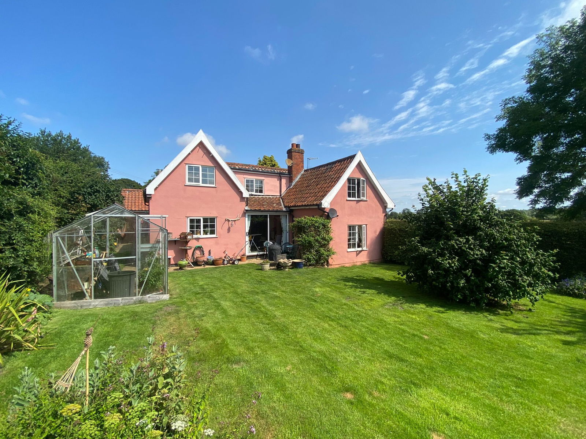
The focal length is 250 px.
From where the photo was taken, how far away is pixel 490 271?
24.8ft

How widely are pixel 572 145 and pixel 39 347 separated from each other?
25.2m

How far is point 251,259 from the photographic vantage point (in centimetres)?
1691

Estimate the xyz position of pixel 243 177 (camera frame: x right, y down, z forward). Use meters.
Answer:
(-3.73, -3.13, 18.33)

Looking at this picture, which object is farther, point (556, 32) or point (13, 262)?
point (556, 32)

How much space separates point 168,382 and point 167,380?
5.0 inches

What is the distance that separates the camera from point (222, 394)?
367 centimetres

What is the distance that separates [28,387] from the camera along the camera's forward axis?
218 cm

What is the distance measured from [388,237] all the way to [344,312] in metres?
11.2

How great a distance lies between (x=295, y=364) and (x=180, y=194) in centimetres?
1282

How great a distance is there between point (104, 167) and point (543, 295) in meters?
70.5

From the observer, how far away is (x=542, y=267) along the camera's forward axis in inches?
311

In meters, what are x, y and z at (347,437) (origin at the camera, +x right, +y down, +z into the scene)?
(0.67, 2.68, 3.01)

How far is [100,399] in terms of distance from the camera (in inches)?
88.4

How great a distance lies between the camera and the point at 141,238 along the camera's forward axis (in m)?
8.96

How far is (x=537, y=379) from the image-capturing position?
4285 millimetres

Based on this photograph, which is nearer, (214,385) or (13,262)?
(214,385)

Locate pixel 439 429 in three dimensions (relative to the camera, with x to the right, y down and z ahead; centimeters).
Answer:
(188, 271, 316)

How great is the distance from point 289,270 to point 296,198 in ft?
18.6

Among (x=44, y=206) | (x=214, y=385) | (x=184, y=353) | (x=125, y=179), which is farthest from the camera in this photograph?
(x=125, y=179)

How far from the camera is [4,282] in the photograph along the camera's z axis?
5.15m

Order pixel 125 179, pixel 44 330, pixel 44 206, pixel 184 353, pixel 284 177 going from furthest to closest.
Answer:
pixel 125 179 > pixel 284 177 > pixel 44 206 > pixel 44 330 > pixel 184 353

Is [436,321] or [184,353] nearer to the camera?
[184,353]
